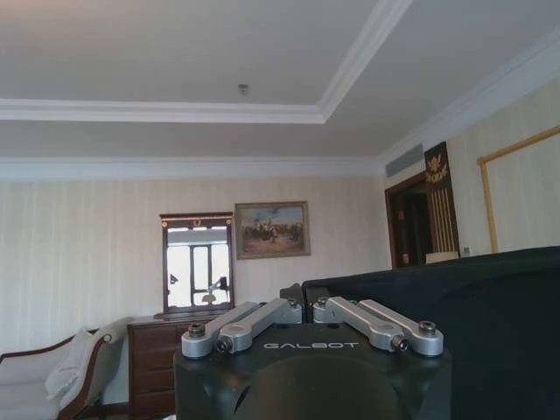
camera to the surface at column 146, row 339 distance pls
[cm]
291.1cm
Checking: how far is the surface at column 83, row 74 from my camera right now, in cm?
222.1cm
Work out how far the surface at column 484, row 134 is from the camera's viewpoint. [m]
2.492m
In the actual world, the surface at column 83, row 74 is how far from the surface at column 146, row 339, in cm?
209.3cm
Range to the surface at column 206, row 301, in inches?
136.5in
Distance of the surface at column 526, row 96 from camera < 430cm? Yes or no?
yes
